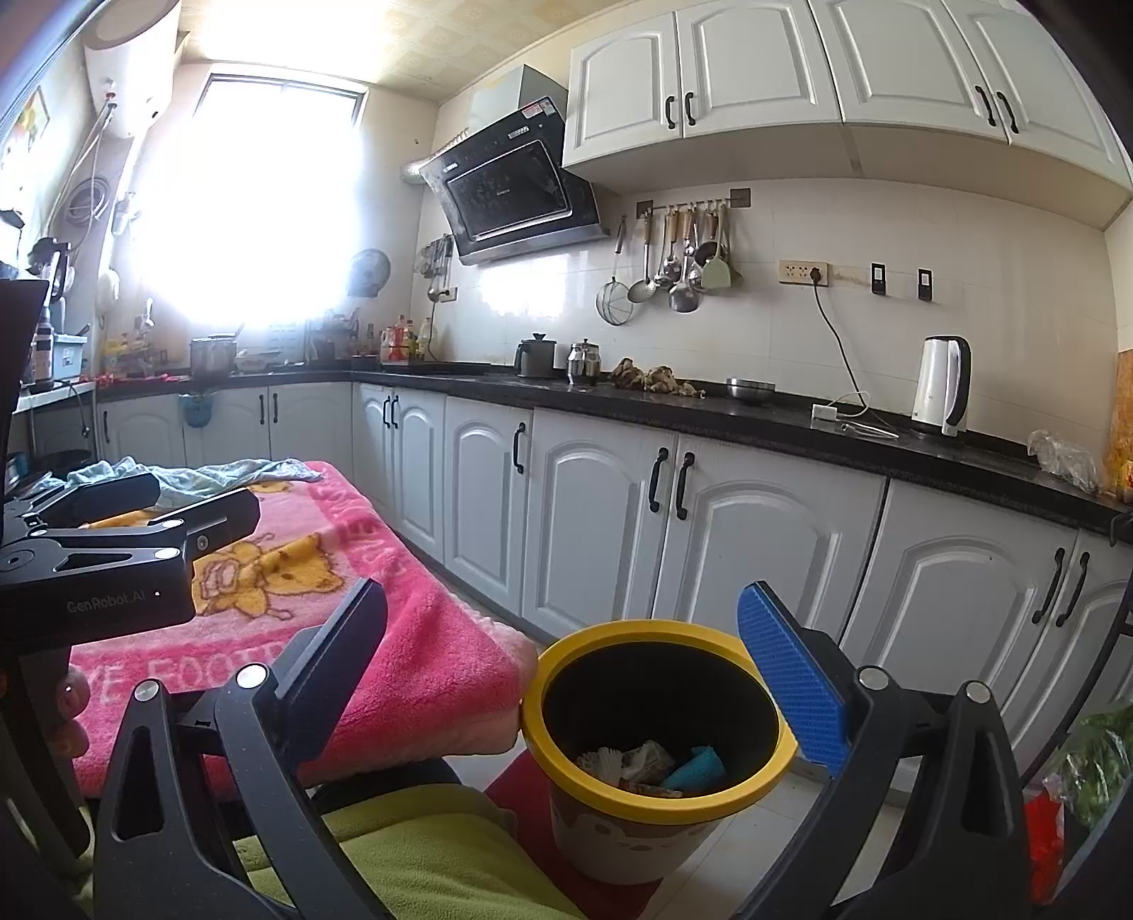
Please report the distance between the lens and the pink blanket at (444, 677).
Maybe 30.2 cm.
